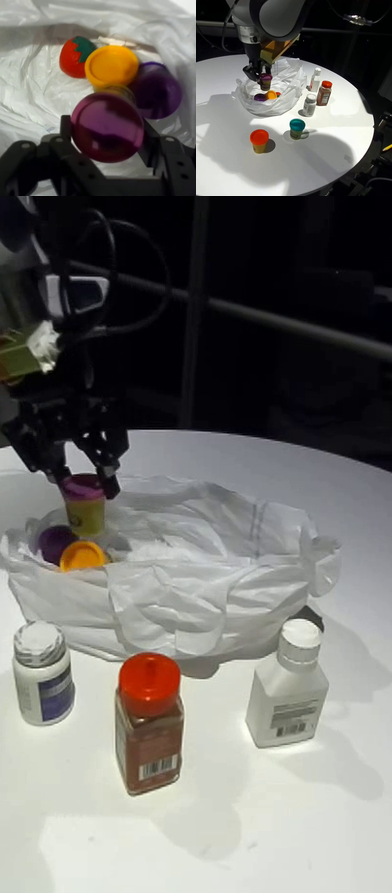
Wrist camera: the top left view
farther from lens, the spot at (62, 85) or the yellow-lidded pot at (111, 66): the spot at (62, 85)
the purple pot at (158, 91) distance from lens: 20.9 cm
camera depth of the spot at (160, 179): 10.2 cm
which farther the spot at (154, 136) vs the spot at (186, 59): the spot at (186, 59)
